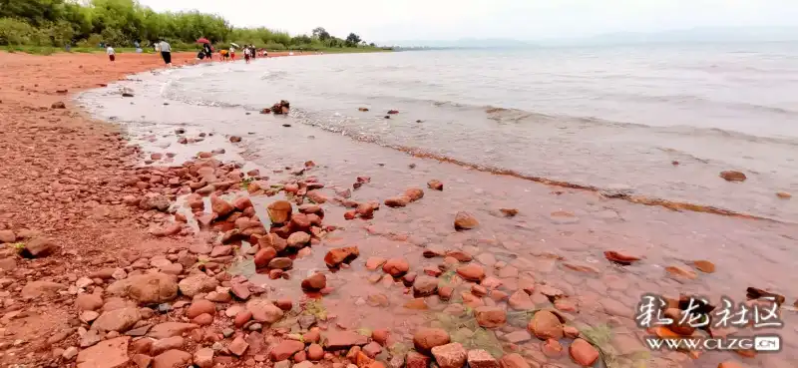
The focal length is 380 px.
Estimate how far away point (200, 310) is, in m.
3.875
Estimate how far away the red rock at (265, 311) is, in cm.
391.3
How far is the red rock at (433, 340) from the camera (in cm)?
350.0
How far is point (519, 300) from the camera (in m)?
4.223
